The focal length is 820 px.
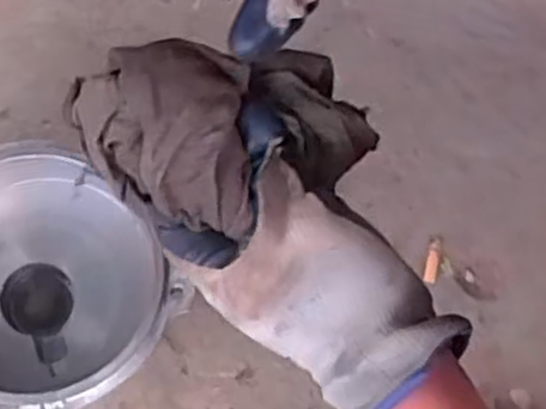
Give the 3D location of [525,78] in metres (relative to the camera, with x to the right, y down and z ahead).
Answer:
(0.232, -0.117, 0.782)

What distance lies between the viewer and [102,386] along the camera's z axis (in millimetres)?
550

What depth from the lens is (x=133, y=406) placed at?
671mm

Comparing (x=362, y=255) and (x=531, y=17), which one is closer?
(x=362, y=255)

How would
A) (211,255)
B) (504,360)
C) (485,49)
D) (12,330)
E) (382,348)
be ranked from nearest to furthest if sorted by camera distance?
(382,348) → (211,255) → (12,330) → (504,360) → (485,49)

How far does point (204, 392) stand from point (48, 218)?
18.9 cm

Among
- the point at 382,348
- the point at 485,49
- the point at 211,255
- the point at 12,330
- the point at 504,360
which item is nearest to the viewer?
the point at 382,348

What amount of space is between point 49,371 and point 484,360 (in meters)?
0.358

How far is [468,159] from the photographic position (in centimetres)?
75.2

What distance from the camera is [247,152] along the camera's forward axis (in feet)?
1.286

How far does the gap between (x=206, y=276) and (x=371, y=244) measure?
81 millimetres

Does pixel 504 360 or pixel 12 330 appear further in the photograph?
pixel 504 360

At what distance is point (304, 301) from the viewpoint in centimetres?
36.7

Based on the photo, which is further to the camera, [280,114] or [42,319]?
[42,319]

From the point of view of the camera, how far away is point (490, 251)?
29.27 inches

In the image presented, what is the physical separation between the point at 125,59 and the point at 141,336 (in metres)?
0.255

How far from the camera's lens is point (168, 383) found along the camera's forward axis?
2.218 feet

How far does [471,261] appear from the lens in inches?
29.09

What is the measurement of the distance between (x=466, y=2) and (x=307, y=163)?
0.470 meters

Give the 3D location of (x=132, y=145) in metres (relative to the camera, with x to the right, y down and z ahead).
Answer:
(-0.067, -0.028, 0.389)

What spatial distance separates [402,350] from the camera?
1.162ft

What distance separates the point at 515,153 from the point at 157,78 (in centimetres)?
47.9

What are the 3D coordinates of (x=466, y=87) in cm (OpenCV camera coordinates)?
(17.6, -10.7, 77.0)
